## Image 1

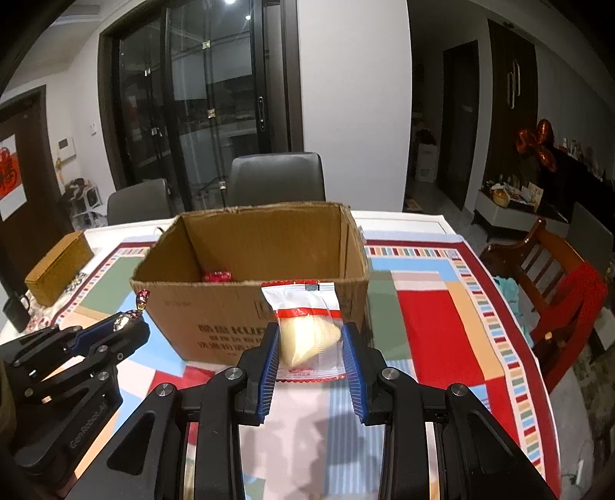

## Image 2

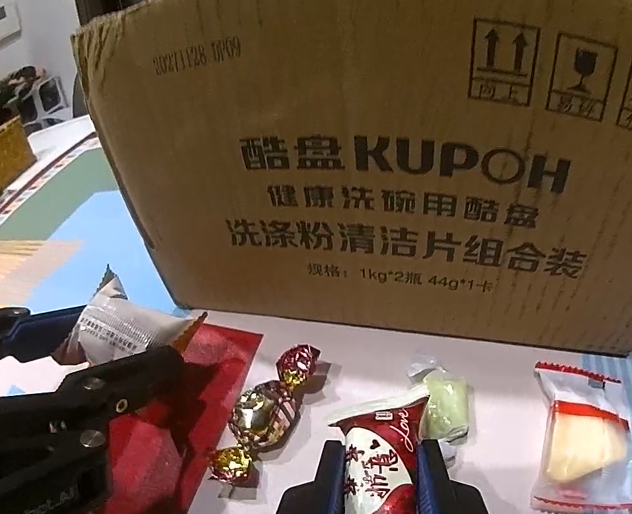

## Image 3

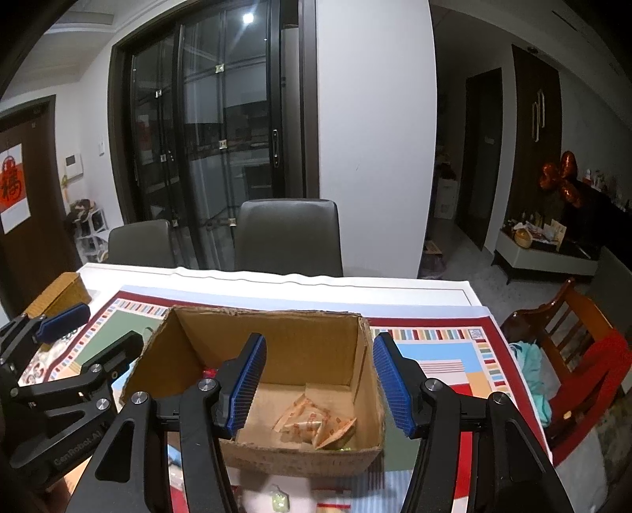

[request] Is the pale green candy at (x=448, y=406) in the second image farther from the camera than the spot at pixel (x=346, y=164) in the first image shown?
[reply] No.
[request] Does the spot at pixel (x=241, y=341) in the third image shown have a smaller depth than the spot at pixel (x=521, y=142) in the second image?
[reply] No.
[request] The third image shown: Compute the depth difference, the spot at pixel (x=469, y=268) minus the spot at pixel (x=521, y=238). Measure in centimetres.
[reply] ~48.6cm.
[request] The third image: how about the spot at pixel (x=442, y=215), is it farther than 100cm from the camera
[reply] Yes.
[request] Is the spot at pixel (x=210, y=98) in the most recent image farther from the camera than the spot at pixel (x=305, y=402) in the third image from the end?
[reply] Yes.
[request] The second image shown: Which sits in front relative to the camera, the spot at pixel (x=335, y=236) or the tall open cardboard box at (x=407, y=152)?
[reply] The tall open cardboard box at (x=407, y=152).
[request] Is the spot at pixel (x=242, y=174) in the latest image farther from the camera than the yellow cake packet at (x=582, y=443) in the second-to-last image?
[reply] Yes.
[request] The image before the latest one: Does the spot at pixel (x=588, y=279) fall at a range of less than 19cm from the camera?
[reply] Yes.
